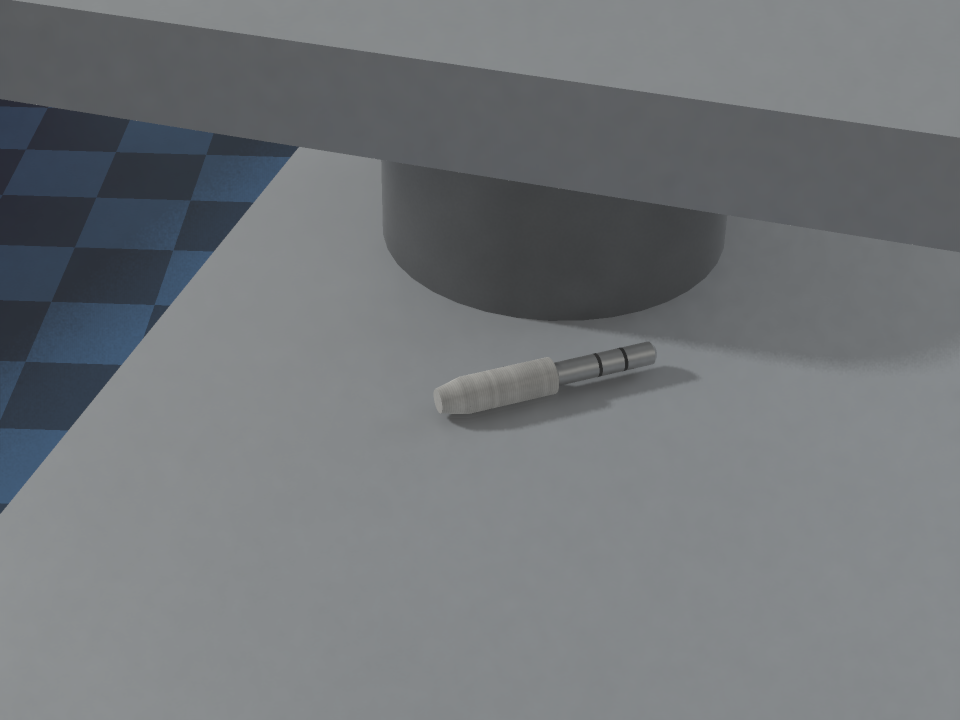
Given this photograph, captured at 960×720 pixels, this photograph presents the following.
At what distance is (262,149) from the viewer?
60.4 centimetres

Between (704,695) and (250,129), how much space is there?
0.646 feet

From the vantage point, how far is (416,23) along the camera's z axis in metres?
0.223

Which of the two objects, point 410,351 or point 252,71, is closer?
point 252,71

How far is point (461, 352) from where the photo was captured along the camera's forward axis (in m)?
0.480

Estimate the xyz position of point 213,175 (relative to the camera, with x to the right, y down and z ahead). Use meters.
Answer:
(-0.089, -0.062, 0.588)

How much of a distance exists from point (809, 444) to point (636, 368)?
5.3 centimetres

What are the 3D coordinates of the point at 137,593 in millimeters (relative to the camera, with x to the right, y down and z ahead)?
(-78, 53, 400)

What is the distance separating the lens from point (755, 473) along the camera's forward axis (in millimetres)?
439

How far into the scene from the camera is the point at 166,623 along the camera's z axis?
0.393 m

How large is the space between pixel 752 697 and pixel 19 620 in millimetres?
163

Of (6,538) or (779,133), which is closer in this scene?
(779,133)

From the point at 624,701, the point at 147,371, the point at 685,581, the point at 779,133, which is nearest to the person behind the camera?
the point at 779,133

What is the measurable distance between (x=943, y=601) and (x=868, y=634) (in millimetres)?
22

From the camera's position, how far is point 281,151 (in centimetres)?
60.3

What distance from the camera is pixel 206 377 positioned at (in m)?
0.469

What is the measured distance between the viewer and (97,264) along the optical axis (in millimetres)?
542

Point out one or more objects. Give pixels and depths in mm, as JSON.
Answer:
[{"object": "plug", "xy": [535, 379], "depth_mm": 457}]
